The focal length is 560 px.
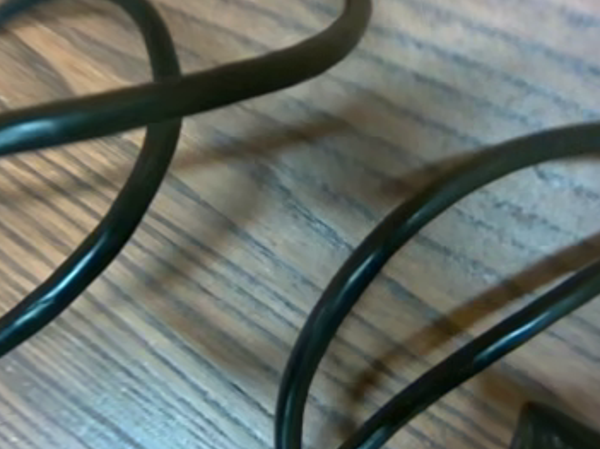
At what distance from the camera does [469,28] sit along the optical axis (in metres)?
0.116

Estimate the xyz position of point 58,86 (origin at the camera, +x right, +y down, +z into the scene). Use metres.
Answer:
(-0.059, -0.034, 0.130)

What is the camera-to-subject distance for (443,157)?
11.8 centimetres

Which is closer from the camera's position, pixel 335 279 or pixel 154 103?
pixel 154 103

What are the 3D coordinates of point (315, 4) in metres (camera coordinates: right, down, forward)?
(0.003, -0.048, 0.120)

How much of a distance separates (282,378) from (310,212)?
0.037m

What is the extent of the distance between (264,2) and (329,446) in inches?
3.91

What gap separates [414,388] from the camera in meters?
0.119

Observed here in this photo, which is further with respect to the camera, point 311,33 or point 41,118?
point 311,33

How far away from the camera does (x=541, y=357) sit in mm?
117

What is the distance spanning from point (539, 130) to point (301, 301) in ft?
0.197

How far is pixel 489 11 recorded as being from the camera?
0.379 feet

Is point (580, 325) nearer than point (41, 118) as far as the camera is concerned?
No

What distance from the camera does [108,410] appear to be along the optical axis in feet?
0.432

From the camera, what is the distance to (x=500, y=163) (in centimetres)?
11.4

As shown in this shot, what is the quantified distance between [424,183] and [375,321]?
31 millimetres

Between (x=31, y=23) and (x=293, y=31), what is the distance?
0.066 m

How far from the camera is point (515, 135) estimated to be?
116mm

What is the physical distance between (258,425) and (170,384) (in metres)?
0.023

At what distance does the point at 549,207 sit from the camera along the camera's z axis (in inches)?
4.54

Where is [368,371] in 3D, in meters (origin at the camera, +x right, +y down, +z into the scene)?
(0.014, 0.032, 0.122)
